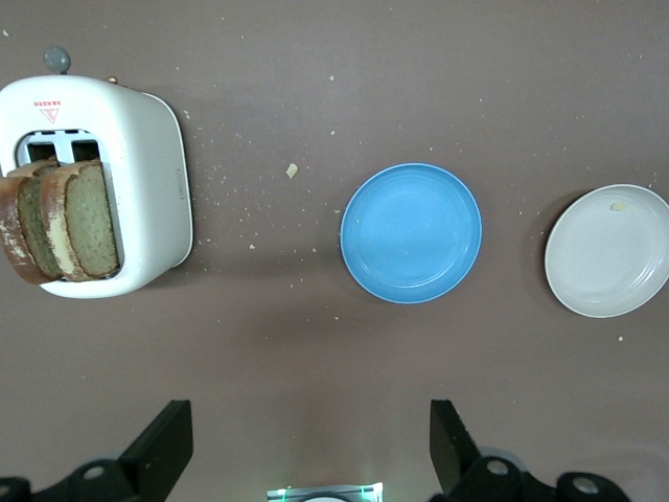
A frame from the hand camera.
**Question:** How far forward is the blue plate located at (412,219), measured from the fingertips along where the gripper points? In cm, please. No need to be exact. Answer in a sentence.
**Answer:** Depth-wise, along the approach, the blue plate located at (412,219) lies in front of the fingers by 42 centimetres.

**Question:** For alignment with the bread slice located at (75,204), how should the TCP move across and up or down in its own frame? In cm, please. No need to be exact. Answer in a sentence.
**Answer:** To line the gripper up with the bread slice located at (75,204) in its own frame, it should move 22 centimetres to the left and 9 centimetres up.

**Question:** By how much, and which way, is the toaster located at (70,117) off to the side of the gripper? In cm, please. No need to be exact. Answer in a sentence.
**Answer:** The horizontal offset in the image from the tool tip to the toaster located at (70,117) is 25 centimetres to the left.

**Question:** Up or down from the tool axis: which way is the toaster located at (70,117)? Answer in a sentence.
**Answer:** In the gripper's own frame, pointing straight at the toaster located at (70,117) requires the gripper to move up.

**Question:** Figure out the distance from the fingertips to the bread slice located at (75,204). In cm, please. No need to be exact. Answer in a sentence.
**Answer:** Measured at the fingertips, my distance to the bread slice located at (75,204) is 31 centimetres.

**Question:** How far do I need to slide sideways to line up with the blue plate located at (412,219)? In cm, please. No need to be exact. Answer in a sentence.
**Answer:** Seen from the wrist camera, the blue plate located at (412,219) is offset from the fingertips by 12 centimetres to the right.

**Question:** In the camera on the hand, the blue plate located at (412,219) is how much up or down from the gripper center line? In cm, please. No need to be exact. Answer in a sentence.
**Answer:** On the wrist cam picture, the blue plate located at (412,219) is away from where the fingers aim, vertically, by 8 centimetres up.

